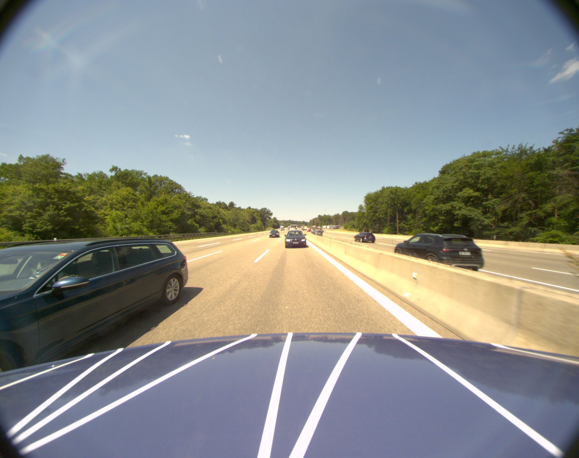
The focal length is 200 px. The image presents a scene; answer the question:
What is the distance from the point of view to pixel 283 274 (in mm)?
7531

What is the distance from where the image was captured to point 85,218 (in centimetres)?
2323

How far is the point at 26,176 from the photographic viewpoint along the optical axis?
55.3 m

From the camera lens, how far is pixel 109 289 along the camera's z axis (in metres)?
2.84

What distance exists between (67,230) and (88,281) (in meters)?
28.1

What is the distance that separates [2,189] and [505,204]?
109 m

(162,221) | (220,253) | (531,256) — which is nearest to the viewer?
(531,256)

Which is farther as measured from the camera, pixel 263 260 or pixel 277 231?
pixel 277 231

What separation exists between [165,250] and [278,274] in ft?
13.2

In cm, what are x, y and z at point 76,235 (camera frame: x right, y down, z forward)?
(-2421, 45, 2295)

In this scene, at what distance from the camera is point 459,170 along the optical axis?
177ft

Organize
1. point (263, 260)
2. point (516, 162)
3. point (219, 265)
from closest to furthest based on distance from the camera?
1. point (219, 265)
2. point (263, 260)
3. point (516, 162)

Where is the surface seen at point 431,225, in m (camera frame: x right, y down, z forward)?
(45.84, -1.78, 66.20)

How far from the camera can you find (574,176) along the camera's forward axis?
4177 centimetres

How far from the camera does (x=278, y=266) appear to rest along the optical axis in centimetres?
927

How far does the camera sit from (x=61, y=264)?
2.64m

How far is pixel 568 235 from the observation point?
3453 centimetres

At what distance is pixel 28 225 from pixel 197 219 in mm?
35615

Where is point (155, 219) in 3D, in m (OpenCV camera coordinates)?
(-25.46, -2.30, 38.18)

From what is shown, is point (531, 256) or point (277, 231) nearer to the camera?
point (531, 256)

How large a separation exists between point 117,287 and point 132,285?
232 mm

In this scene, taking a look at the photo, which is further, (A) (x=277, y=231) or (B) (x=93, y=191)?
(B) (x=93, y=191)

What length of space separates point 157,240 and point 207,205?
42577 mm
